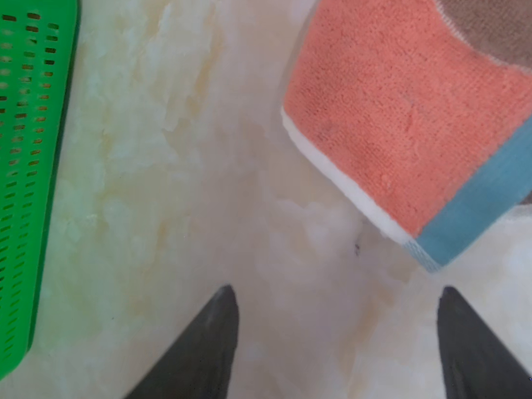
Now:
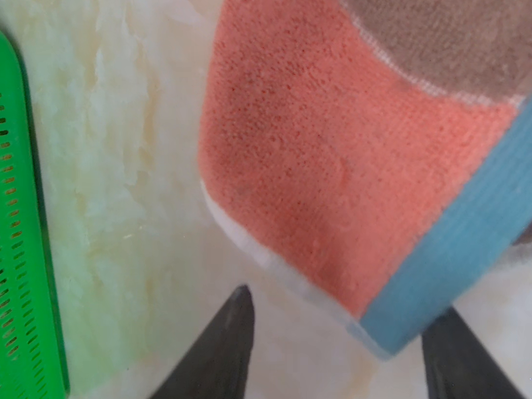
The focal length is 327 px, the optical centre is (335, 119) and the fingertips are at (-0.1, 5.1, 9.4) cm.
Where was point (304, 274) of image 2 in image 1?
[374, 200]
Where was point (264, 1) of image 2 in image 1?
out of view
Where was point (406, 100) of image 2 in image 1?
[479, 64]
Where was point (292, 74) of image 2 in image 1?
[382, 41]
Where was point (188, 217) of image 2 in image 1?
[223, 165]
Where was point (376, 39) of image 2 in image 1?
[454, 23]
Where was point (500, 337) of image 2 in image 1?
[497, 285]
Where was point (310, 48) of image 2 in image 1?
[400, 23]
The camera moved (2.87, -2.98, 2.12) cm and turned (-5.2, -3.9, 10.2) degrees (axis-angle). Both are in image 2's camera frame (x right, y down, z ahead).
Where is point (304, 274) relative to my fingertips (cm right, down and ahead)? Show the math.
Same point in image 1: (374, 200)
Lens distortion: small
Without the rotation = (374, 200) rotated by (5.2, 3.9, -10.2) degrees = (407, 160)
Disparity in y = 160 − 274 = -114 px
Pixels from centre = 160 − 119 = 41 px
Depth = (focal length × move down − pixels from centre × move ahead) / disparity = (327 × (-2.98) − 41 × 2.12) / (-114) = (-974.46 − 86.92) / (-114) = -1061.38 / (-114) = 9.3 cm
Right of the camera ≈ -0.9 cm
Down from the camera ≈ 4.1 cm
Offset = (right, down, depth) − fingertips = (-0.9, 4.1, 9.3) − (-0.1, 5.1, 9.4) = (-0.8, -1.0, -0.1) cm
Between the fingers? yes
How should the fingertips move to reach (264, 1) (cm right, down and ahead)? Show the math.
Same point in image 1: out of view, so can't triangulate
Depth ≈ 9.2 cm
Right of the camera ≈ -2.0 cm
Down from the camera ≈ -3.1 cm
Offset = (right, down, depth) − fingertips = (-2.0, -3.1, 9.2) − (-0.1, 5.1, 9.4) = (-1.9, -8.2, -0.2) cm
Between the fingers? no
